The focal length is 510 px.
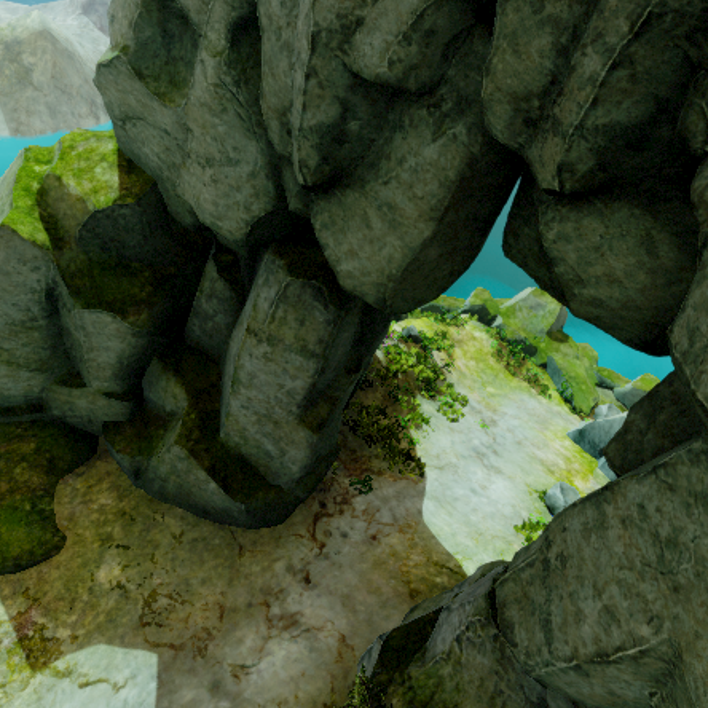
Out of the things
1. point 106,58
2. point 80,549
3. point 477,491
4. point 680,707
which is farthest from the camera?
point 477,491

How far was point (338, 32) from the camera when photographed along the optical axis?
5.20 m

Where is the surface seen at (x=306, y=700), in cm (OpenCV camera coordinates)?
(-77, 595, 977)

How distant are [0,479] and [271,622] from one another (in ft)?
22.0

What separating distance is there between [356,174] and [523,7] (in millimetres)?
3265

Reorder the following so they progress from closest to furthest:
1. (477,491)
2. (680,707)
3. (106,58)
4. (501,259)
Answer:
1. (680,707)
2. (106,58)
3. (477,491)
4. (501,259)

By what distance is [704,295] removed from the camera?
3279 millimetres

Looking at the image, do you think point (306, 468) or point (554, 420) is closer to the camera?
point (306, 468)

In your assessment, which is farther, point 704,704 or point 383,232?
point 383,232

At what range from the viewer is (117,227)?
11006 millimetres

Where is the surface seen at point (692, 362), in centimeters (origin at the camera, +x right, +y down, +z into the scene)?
(227, 5, 330)

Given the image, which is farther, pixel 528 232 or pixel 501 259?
pixel 501 259

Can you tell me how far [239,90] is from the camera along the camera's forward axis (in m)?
7.39

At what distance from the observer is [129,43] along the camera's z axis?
7.87 m

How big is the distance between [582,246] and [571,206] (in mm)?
421

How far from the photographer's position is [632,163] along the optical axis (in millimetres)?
4023

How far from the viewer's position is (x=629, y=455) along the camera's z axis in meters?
5.80

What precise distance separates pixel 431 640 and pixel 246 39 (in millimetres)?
9275

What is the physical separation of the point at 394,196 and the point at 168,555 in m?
9.83

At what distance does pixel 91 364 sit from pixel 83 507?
10.7 ft

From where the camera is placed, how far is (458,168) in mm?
5814

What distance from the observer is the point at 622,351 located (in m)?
42.4

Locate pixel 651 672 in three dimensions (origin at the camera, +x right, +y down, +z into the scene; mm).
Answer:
(2357, 2473, 4208)
